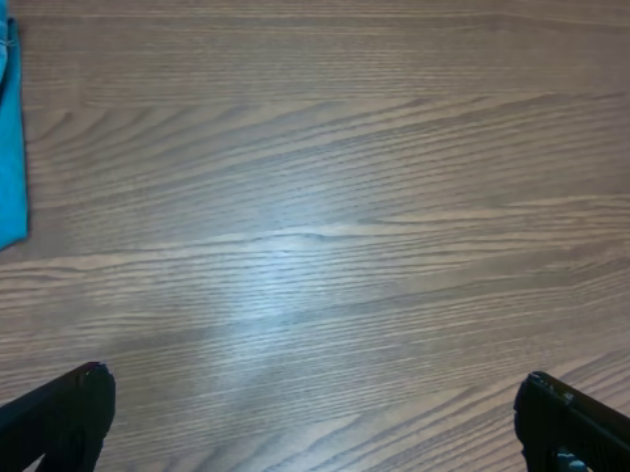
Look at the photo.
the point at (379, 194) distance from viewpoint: 40.0 centimetres
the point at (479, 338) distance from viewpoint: 39.2 centimetres
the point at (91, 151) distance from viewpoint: 35.0 centimetres
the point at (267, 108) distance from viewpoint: 39.4 centimetres
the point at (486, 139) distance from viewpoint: 44.1 centimetres
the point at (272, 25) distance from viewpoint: 41.3 centimetres
